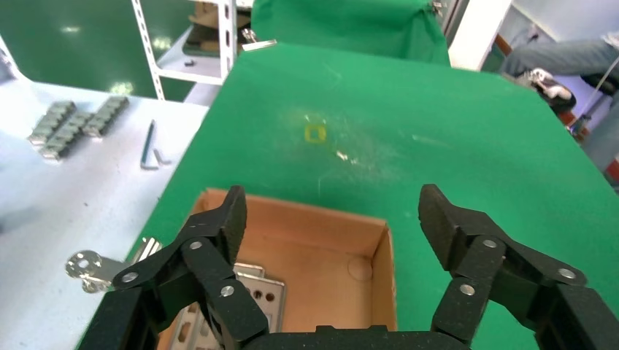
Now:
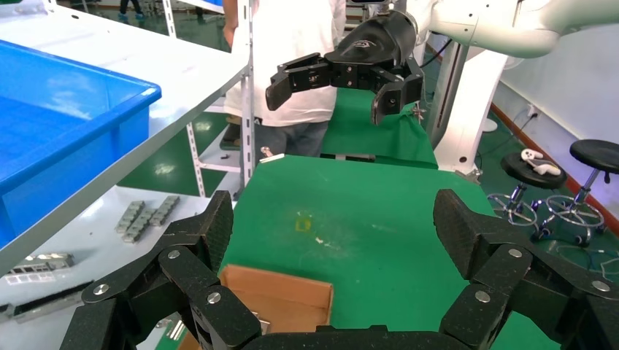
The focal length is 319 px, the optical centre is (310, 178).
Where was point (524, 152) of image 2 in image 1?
[534, 72]
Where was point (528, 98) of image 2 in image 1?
[530, 17]
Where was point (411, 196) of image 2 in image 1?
[455, 102]
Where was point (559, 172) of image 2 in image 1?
[570, 96]
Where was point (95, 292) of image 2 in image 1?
on the gripper
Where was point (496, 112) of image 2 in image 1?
hidden
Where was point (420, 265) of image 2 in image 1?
[488, 192]
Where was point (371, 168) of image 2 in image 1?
[397, 65]
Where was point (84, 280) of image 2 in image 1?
out of view
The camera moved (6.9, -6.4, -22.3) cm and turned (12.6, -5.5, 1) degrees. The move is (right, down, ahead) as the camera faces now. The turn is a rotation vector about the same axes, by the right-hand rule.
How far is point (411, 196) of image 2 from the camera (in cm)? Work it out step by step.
Same point in image 1: (455, 102)
Lens distortion: small
With the camera's turn undone = (455, 102) rotated by (-12.6, 5.5, -1) degrees = (488, 169)
Disparity in x = 488 - 411 = 77 px
Pixels from centre = 488 - 310 = 178 px
Depth = (focal length * move right - pixels from centre * move ahead) / disparity = (319 * 6.9 - 178 * (-22.3)) / 77 = (2201.1 - (-3969.4)) / 77 = 6170.5 / 77 = 80.1 cm
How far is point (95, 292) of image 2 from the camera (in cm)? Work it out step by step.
Same point in image 1: it moves with the camera, so can't triangulate
Depth: about 9.1 cm
